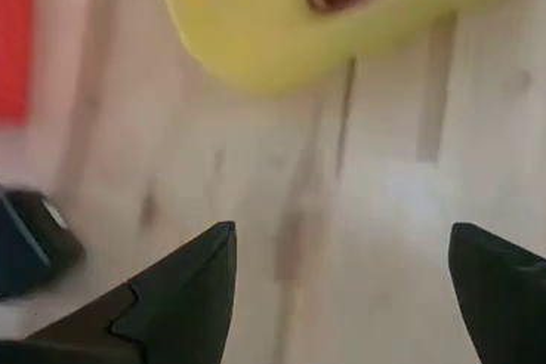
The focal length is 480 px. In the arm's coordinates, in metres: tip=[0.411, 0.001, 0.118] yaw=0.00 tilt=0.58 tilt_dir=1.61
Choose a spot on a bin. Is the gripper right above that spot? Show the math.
Bin: pixel (270, 24)
Going straight down, the gripper lands at: (331, 257)
Offset right in the image ≈ -0.028 m
Offset up in the image ≈ 0.113 m
Image right, in the arm's axes = (cos(yaw), sin(yaw)) = (cos(0.00), sin(0.00)) = (1.000, 0.000)
Image up, in the arm's axes = (-sin(yaw), cos(yaw)) = (0.000, 1.000)
Move = offset right × image right + offset up × image up = -0.028 × (1.000, 0.000) + 0.113 × (0.000, 1.000) = (-0.028, 0.113) m
New position = tip + move = (0.411, 0.001) + (-0.028, 0.113) = (0.383, 0.114) m
Length of the move = √((-0.028)² + 0.113²) = 0.116 m
Lined up (within 0.02 m)? 0.116 ≥ 0.02, so no
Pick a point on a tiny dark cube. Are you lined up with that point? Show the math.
Tiny dark cube: pixel (18, 244)
Going straight down, the gripper lands at: (331, 257)
Offset right in the image ≈ -0.130 m
Offset up in the image ≈ 0.004 m
Image right, in the arm's axes = (cos(yaw), sin(yaw)) = (cos(0.00), sin(0.00)) = (1.000, 0.000)
Image up, in the arm's axes = (-sin(yaw), cos(yaw)) = (0.000, 1.000)
Move = offset right × image right + offset up × image up = -0.130 × (1.000, 0.000) + 0.004 × (0.000, 1.000) = (-0.130, 0.004) m
New position = tip + move = (0.411, 0.001) + (-0.130, 0.004) = (0.281, 0.005) m
Length of the move = √((-0.130)² + 0.004²) = 0.130 m
Lined up (within 0.02 m)? 0.130 ≥ 0.02, so no
